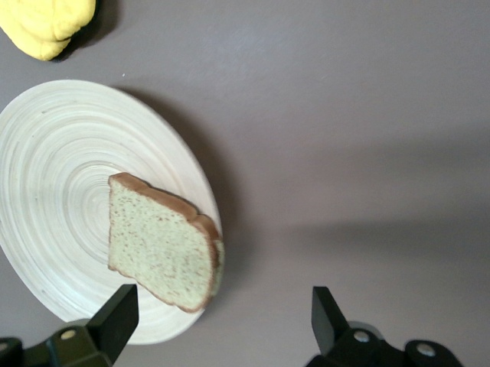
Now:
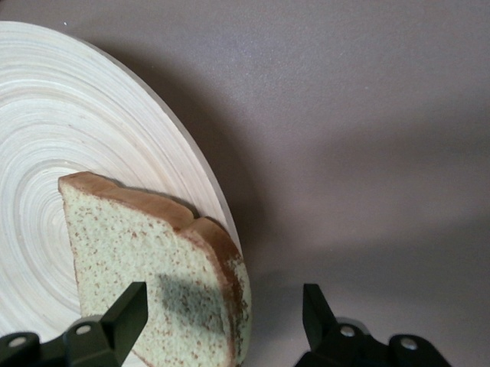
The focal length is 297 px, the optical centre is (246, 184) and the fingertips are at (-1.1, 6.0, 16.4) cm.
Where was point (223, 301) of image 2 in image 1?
[209, 261]
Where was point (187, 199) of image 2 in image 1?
[193, 201]
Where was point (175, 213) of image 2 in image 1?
[188, 211]
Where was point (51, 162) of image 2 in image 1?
[101, 162]
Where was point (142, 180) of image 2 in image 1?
[164, 184]
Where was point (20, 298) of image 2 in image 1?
[58, 247]
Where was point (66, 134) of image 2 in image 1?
[116, 147]
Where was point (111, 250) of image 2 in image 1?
[141, 225]
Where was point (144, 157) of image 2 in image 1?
[168, 172]
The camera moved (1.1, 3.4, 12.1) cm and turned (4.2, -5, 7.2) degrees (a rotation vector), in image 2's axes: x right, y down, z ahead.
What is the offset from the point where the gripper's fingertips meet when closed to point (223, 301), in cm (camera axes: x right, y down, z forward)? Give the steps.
In image 1: (209, 261)
Lens distortion: small
Corrected for the turn = (209, 261) rotated by (-4.2, 5, -7.2) degrees = (246, 287)
Shift in x = 246 - 223 = 23 px
Pixels from centre = 246 - 246 = 0 px
Depth = (focal length * move right - pixels from centre * move ahead) / shift = (297 * 1.1 - 0 * 12.1) / 23 = (326.7 - 0) / 23 = 326.7 / 23 = 14.2 cm
Right of the camera = (x - centre x) * depth / focal length = (223 - 246) * 14.2 / 297 = -1.1 cm
Down from the camera = (y - centre y) * depth / focal length = (301 - 184) * 14.2 / 297 = 5.6 cm
From the fingertips = (right, down, depth) - fingertips = (-1.1, 5.6, 14.2) - (-1.1, 6.0, 16.4) = (0.0, -0.4, -2.2) cm
Between the fingers? yes
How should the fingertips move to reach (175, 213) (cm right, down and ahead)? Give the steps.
In image 1: (188, 211)
Lens distortion: small
Corrected for the turn = (188, 211) rotated by (-4.2, 5, -7.2) degrees = (219, 238)
Shift in x = 219 - 175 = 44 px
Pixels from centre = 219 - 246 = -27 px
Depth = (focal length * move right - pixels from centre * move ahead) / shift = (297 * 1.1 - (-27) * 12.1) / 44 = (326.7 - (-326.7)) / 44 = 653.4 / 44 = 14.8 cm
Right of the camera = (x - centre x) * depth / focal length = (175 - 246) * 14.8 / 297 = -3.5 cm
Down from the camera = (y - centre y) * depth / focal length = (213 - 184) * 14.8 / 297 = 1.4 cm
From the fingertips = (right, down, depth) - fingertips = (-3.5, 1.4, 14.8) - (-1.1, 6.0, 16.4) = (-2.4, -4.6, -1.6) cm
Between the fingers? no
